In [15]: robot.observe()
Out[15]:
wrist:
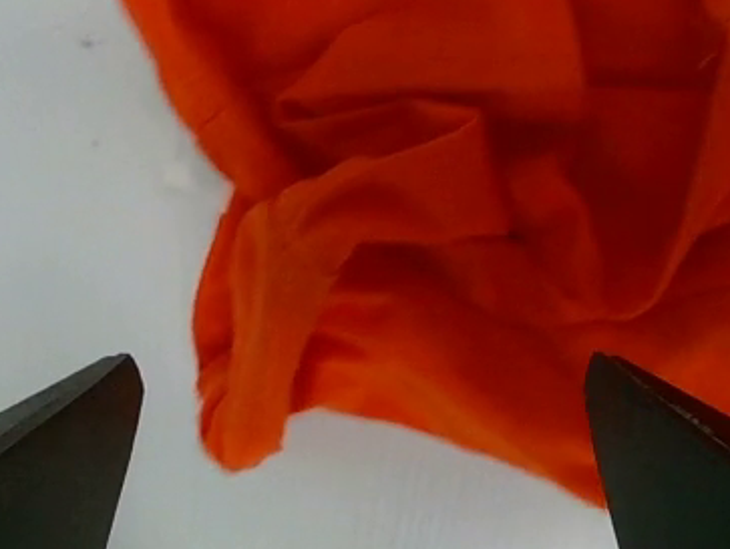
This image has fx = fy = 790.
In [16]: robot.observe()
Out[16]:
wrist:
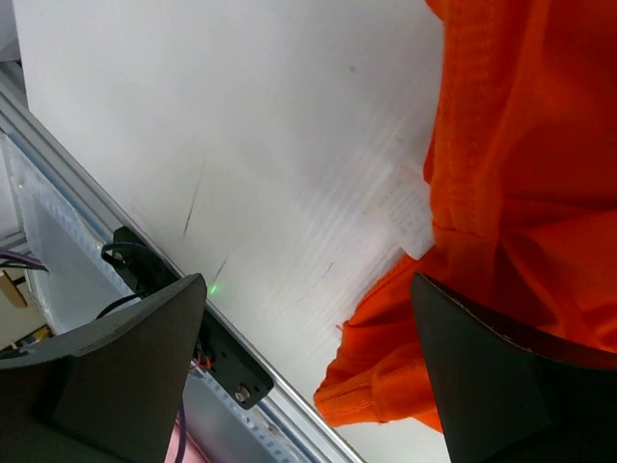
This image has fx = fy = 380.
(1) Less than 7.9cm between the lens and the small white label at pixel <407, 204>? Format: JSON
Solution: {"estimate": false}
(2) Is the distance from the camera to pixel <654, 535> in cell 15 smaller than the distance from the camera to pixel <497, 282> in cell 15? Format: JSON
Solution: {"estimate": true}
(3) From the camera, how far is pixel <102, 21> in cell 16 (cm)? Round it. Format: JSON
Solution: {"estimate_cm": 23}
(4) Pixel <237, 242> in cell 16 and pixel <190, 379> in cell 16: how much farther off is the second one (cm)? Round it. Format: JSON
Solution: {"estimate_cm": 17}
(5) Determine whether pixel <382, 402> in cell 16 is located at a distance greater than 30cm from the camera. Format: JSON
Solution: {"estimate": false}
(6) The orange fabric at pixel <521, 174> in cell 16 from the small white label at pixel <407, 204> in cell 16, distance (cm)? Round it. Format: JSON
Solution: {"estimate_cm": 5}
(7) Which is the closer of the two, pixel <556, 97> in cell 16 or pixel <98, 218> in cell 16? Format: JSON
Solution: {"estimate": "pixel <556, 97> in cell 16"}
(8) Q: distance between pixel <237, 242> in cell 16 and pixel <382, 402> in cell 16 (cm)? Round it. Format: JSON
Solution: {"estimate_cm": 14}
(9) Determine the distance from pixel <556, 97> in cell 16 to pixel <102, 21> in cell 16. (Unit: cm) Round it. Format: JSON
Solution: {"estimate_cm": 25}
